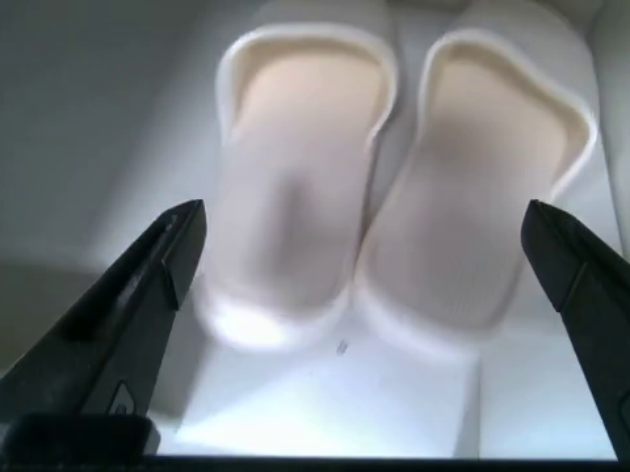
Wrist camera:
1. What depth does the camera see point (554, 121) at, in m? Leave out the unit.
0.206
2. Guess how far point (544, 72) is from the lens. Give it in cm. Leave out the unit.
19.5
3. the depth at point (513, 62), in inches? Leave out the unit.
7.8
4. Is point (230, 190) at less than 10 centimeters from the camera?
No
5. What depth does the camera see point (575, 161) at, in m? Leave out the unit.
0.197
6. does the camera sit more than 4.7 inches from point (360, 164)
Yes
